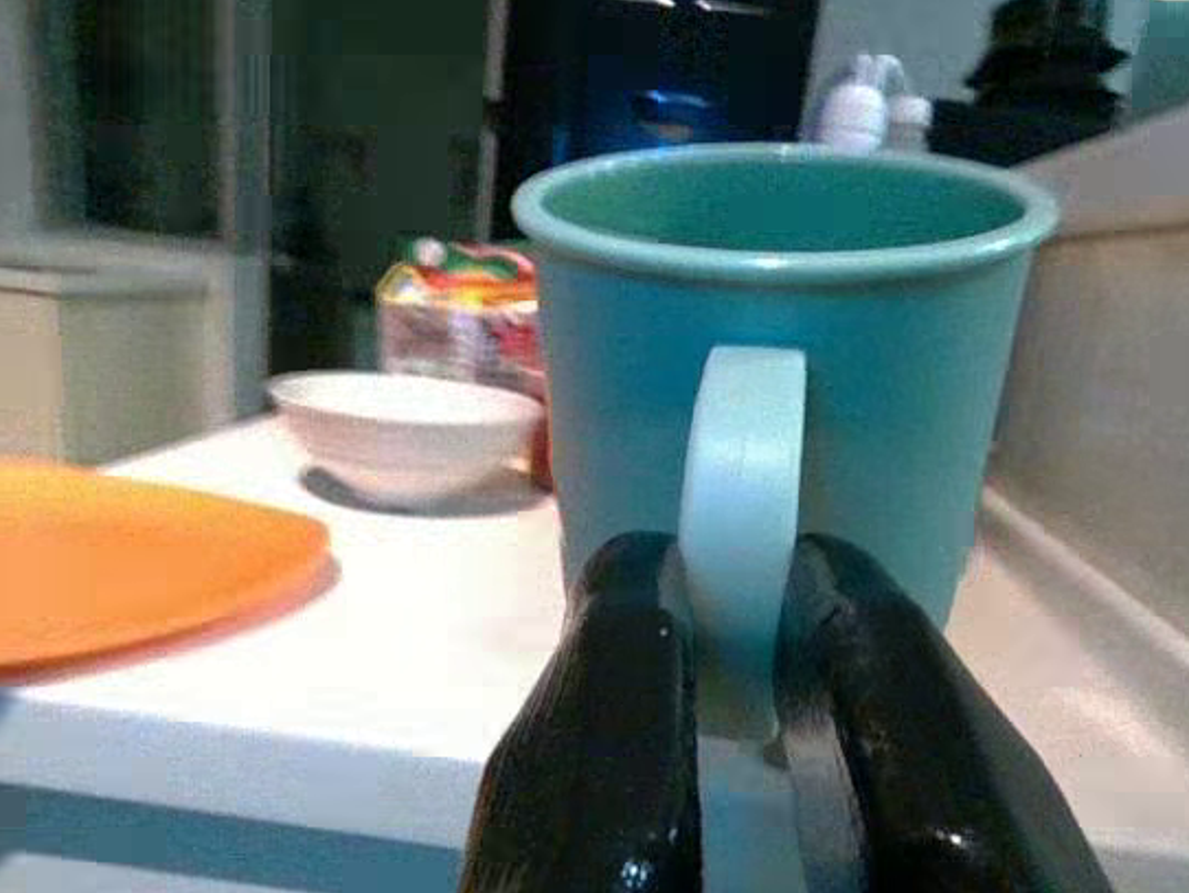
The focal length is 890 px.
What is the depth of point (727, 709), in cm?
9.5
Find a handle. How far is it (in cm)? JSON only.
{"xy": [738, 523], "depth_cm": 8.9}
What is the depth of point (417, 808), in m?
0.279
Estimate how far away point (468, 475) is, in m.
0.507
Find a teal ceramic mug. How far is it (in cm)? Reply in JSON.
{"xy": [777, 323], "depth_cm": 10.9}
